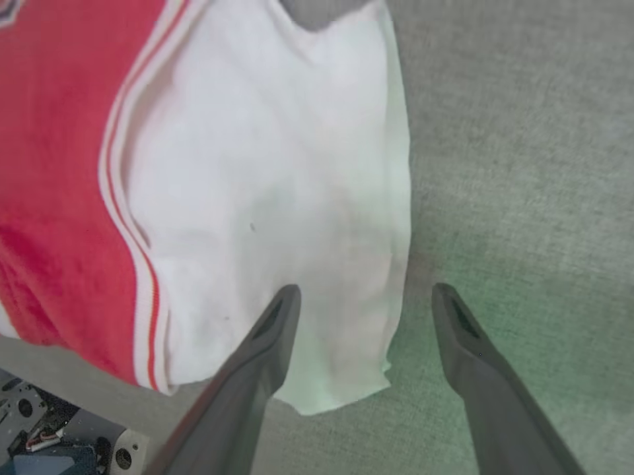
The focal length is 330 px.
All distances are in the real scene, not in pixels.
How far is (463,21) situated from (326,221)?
75mm

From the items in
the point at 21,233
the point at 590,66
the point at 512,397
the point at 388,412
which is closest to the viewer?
the point at 512,397

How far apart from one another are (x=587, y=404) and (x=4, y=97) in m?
0.248

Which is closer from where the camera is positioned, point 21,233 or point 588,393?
point 588,393

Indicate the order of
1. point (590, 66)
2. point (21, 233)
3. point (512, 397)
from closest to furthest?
point (512, 397)
point (590, 66)
point (21, 233)

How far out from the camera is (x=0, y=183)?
5.70 inches

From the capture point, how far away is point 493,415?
0.059m

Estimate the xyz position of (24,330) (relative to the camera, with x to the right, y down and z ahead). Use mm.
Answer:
(-125, 40, 150)

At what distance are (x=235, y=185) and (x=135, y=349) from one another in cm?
7.9

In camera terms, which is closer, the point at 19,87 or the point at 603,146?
the point at 603,146

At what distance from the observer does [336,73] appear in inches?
4.05

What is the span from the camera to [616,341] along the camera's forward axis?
0.091 metres

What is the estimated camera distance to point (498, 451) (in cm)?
5.5

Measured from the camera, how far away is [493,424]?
58 millimetres

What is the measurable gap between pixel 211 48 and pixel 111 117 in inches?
1.79

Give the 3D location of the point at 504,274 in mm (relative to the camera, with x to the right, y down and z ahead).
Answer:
(60, 12, 98)

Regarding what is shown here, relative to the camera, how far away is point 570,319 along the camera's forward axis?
0.094 m

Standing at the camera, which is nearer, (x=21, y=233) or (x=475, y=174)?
(x=475, y=174)

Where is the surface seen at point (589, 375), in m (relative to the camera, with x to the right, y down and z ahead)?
(0.088, 0.045, 0.094)

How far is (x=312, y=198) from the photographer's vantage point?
0.111 meters

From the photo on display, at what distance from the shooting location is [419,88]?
0.098 metres

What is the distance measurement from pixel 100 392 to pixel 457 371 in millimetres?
158

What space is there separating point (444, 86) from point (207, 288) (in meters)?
0.106
